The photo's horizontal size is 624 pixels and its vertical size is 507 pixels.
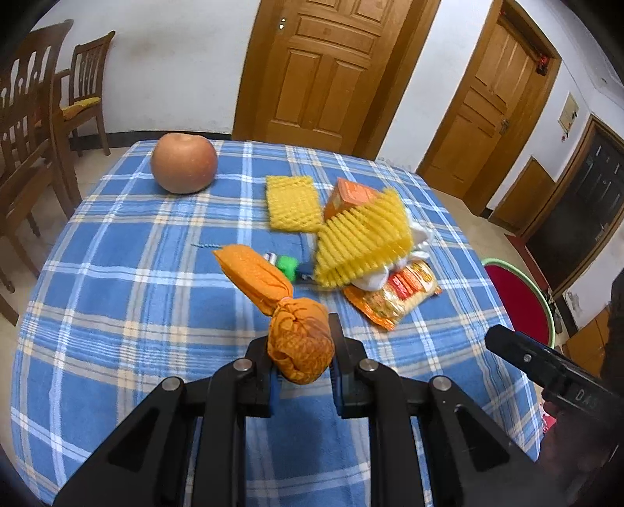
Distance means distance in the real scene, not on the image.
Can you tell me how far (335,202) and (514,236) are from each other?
3.06 meters

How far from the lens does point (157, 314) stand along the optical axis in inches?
5.66

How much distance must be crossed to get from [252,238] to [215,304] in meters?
0.07

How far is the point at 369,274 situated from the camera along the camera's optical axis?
0.564 feet

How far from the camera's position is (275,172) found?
0.983 ft

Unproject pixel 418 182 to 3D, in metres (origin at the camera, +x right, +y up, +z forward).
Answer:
(0.210, 0.145, 0.412)

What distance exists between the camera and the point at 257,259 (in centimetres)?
10.7

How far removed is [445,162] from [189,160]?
2.18m

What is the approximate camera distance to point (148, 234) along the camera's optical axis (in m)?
0.19

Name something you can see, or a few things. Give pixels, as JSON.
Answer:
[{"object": "knotted orange mesh bag", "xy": [298, 343]}]

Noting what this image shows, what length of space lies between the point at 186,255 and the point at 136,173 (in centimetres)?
17.2

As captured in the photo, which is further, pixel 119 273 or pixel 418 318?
pixel 418 318

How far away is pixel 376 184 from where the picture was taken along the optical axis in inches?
13.93

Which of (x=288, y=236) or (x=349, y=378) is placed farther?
(x=288, y=236)

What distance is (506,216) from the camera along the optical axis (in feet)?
6.42

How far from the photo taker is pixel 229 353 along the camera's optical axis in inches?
5.65

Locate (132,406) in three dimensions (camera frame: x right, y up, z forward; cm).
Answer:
(-11.0, -9.2, 9.6)

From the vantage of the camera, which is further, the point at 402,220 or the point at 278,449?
the point at 402,220
